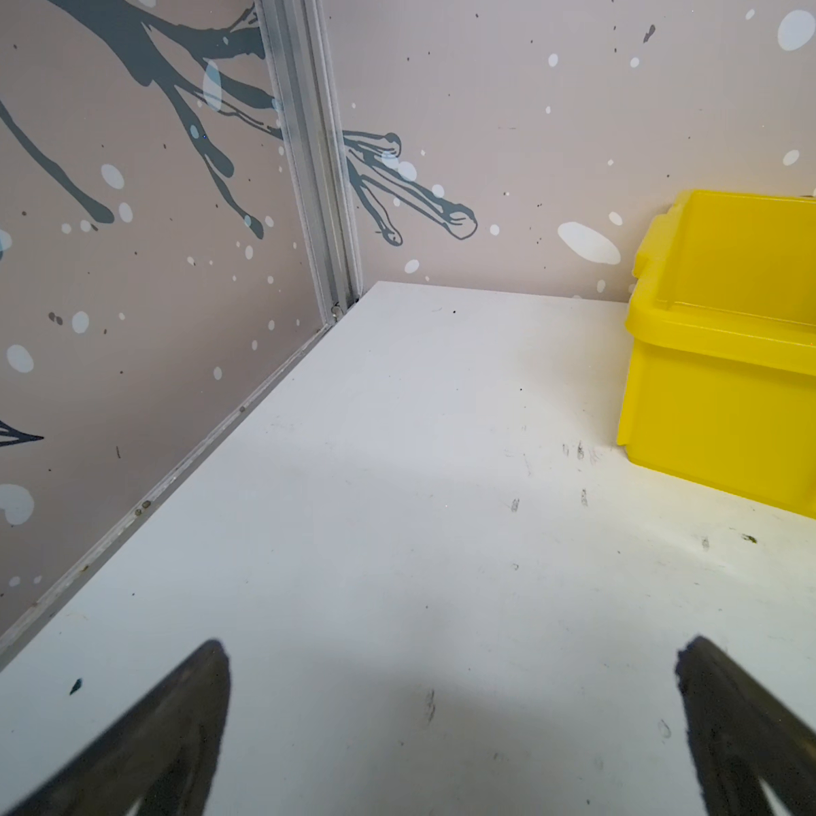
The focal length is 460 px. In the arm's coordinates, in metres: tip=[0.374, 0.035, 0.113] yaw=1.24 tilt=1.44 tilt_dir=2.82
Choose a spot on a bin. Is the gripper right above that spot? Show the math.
Bin: pixel (791, 395)
Going straight down, the gripper lands: below the picture
Gap right in the picture ≈ 0.158 m
Gap up in the picture ≈ 0.124 m
Picture right, in the arm's axes = (cos(yaw), sin(yaw)) = (cos(1.24), sin(1.24)) = (0.325, 0.946)
Picture up, in the arm's axes = (-sin(yaw), cos(yaw)) = (-0.946, 0.325)
Move = gap right × picture right + gap up × picture up = 0.158 × (0.325, 0.946) + 0.124 × (-0.946, 0.325) = (-0.066, 0.190) m
New position = tip + move = (0.374, 0.035) + (-0.066, 0.190) = (0.308, 0.225) m
Distance to move = √((-0.066)² + 0.190²) = 0.201 m
Lined up (within 0.02 m)? 0.201 ≥ 0.02, so no
